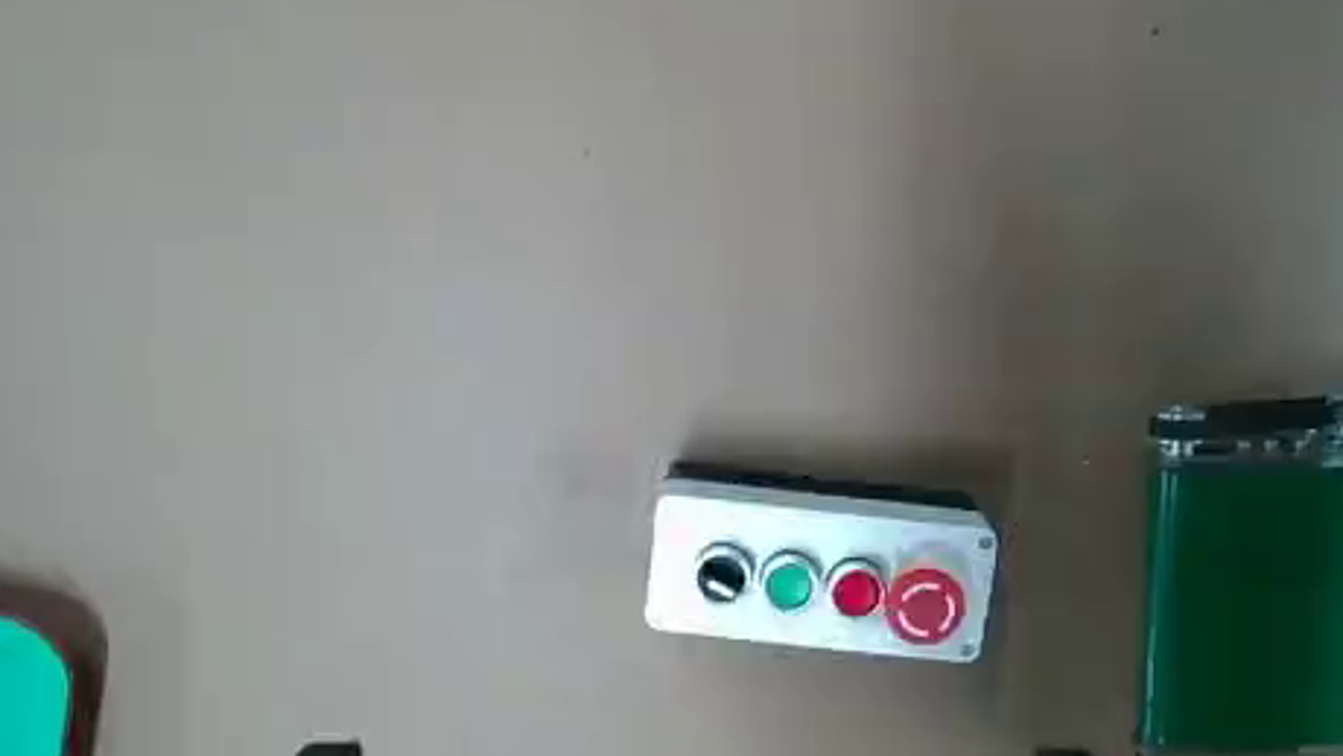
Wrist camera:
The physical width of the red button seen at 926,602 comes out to 0.037 metres.
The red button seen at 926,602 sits 0.547 metres from the camera.
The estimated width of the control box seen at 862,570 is 0.080 metres.
